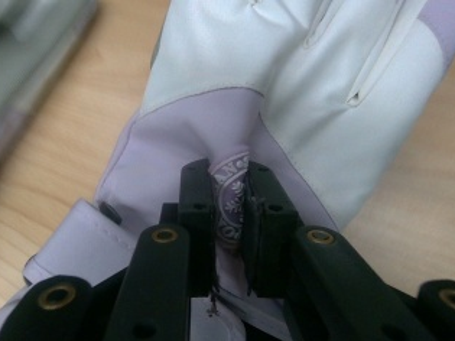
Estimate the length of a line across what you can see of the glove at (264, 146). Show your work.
Actual size: about 10.0 cm
Endpoints: (149, 82), (362, 201)
Size in the image = sqrt((362 - 149)^2 + (201 - 82)^2) = 244 px
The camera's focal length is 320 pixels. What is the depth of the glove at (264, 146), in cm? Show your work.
Distance from the camera = focal length * actual size / size in the image = 320 * 10.0 / 244 = 13.1 cm
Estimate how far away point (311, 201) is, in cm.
12.4
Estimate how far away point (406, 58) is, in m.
0.133
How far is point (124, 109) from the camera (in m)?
0.191
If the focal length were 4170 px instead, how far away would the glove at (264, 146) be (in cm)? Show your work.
Distance from the camera = focal length * actual size / size in the image = 4170 * 10.0 / 244 = 170.9 cm
